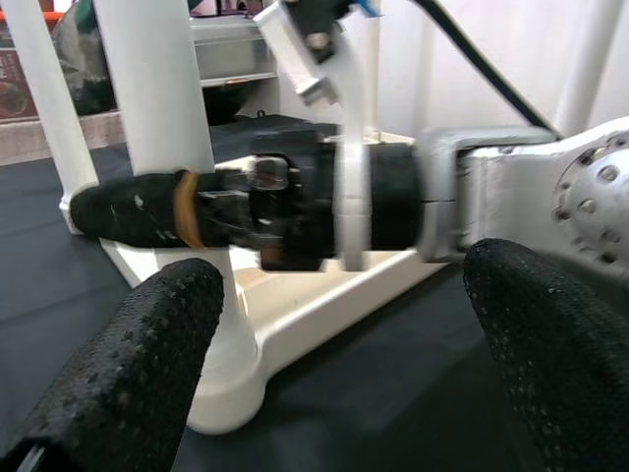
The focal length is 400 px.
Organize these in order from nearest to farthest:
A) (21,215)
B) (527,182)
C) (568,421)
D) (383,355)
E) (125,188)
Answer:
(568,421) < (527,182) < (125,188) < (383,355) < (21,215)

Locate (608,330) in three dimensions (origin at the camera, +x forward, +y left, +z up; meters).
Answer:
(0.063, -0.047, -0.016)

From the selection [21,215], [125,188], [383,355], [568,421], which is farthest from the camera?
[21,215]

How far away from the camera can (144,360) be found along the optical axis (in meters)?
0.064

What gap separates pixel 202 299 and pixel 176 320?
0.013 m

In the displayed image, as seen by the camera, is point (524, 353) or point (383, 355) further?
point (383, 355)

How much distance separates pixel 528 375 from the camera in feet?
0.246

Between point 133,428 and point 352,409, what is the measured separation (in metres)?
0.185

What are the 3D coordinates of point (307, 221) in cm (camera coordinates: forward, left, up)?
(14.9, 0.4, 0.4)

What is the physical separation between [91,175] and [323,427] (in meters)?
0.355

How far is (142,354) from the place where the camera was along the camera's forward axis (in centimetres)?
6.3

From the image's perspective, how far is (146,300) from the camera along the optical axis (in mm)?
75

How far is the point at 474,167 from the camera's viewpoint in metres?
0.145

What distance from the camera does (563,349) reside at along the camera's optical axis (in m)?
0.067

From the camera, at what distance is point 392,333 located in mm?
277

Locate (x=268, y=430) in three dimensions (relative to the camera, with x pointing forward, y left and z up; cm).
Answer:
(21.5, 2.6, -10.6)

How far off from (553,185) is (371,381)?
6.18 inches

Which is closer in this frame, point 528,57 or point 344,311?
point 344,311

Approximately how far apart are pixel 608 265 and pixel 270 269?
0.120 meters

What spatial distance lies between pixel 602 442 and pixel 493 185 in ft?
0.326

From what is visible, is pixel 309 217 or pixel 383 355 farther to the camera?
pixel 383 355

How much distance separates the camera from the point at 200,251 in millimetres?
172

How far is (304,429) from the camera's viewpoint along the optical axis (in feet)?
0.704
